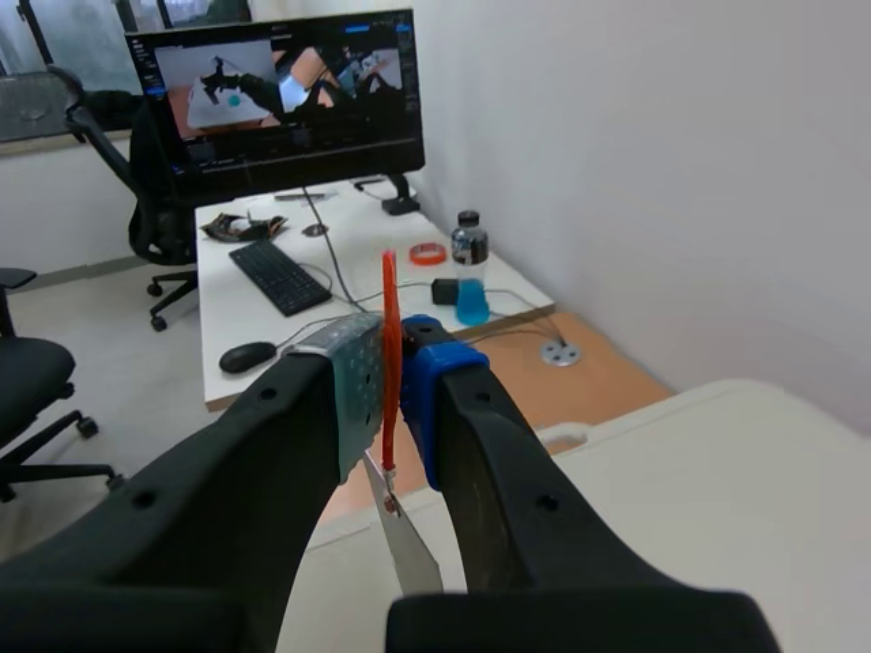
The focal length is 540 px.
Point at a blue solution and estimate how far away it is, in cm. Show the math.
Location: (472, 312)
Edge pixels: (472, 279), (472, 325)
Apparent size = 325 − 279 = 46 px
True size ≈ 9.2 cm
Depth = focal length × true size / apparent size = 540 × 9.2 / 46 = 108.0 cm
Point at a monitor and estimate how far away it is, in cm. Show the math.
Location: (264, 108)
Edge pixels: (153, 120), (419, 96)
Apparent size = √((419 − 153)² + (120 − 96)²) = 267 px
True size ≈ 59.9 cm
Depth = focal length × true size / apparent size = 540 × 59.9 / 267 = 121.1 cm
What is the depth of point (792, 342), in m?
0.65
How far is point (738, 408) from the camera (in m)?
0.53
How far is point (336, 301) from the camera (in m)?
1.15
